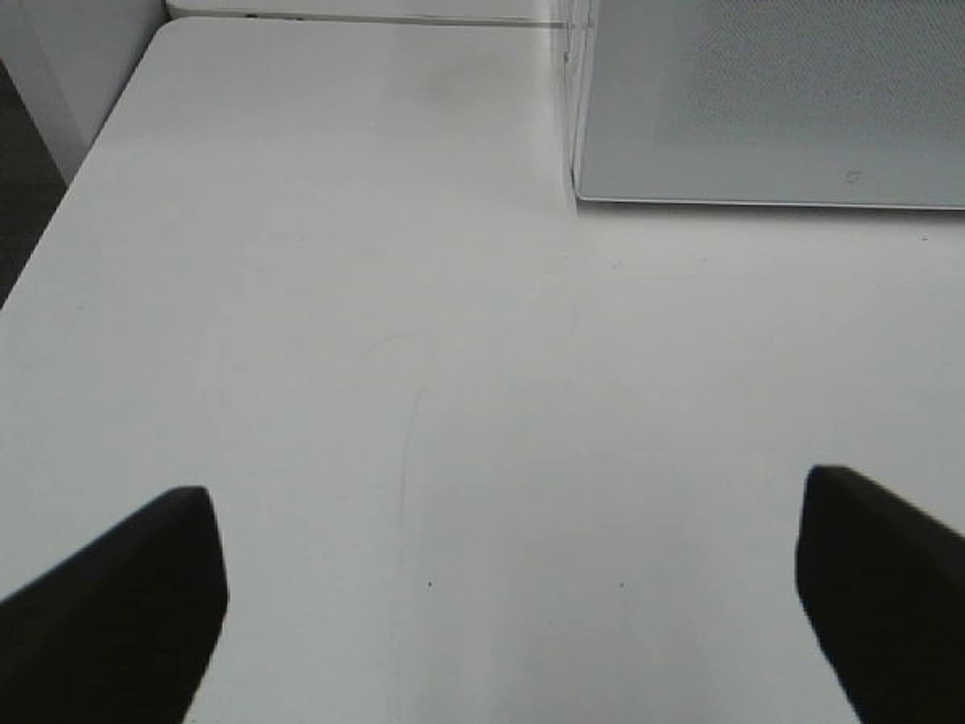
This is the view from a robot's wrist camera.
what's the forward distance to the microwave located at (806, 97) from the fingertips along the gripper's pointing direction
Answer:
That'd be 0.394 metres.
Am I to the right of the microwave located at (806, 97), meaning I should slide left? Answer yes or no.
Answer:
No
